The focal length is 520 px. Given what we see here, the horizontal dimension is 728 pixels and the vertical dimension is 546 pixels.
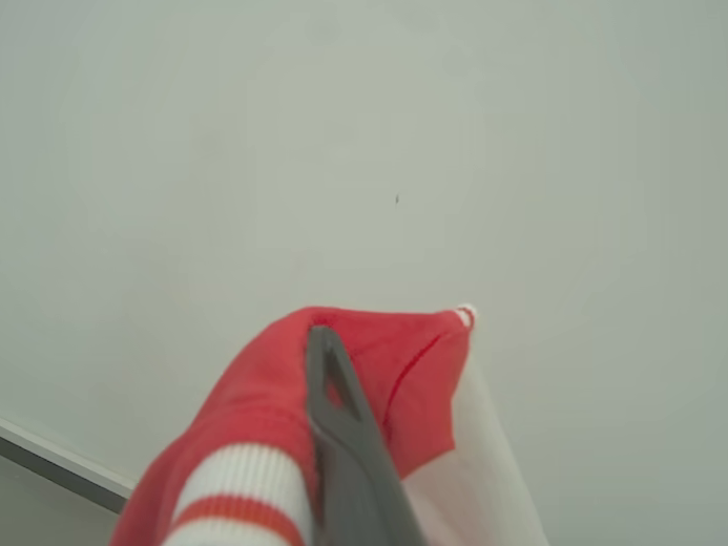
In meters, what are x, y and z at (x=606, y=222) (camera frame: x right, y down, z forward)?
(0.242, -0.051, 0.519)

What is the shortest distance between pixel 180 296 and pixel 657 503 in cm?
62.9

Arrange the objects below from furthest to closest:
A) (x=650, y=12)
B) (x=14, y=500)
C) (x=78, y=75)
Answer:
1. (x=14, y=500)
2. (x=78, y=75)
3. (x=650, y=12)

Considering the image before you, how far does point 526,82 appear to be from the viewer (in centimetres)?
50.6

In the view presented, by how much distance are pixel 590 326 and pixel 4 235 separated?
2.490 feet

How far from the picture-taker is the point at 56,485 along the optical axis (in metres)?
0.724

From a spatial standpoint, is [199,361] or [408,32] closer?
[408,32]

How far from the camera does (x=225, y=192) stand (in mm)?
589

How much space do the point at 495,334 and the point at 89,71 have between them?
56.7 cm

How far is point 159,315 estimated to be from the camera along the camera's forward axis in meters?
0.636

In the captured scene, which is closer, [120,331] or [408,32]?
[408,32]

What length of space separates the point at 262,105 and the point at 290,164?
6.9 centimetres

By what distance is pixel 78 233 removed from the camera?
25.02 inches

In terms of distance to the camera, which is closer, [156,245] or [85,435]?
[156,245]

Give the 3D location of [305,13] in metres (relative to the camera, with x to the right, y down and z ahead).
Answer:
(-0.060, -0.266, 0.531)

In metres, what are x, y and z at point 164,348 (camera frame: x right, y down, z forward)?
(-0.267, 0.098, 0.644)

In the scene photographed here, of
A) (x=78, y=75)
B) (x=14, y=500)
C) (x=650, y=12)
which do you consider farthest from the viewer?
(x=14, y=500)

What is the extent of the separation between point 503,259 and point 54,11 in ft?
1.960

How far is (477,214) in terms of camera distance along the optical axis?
541 mm

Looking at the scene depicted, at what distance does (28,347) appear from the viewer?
0.685m

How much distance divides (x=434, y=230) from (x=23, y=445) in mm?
704

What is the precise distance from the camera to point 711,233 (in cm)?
50.3

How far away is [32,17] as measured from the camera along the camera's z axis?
1.932ft
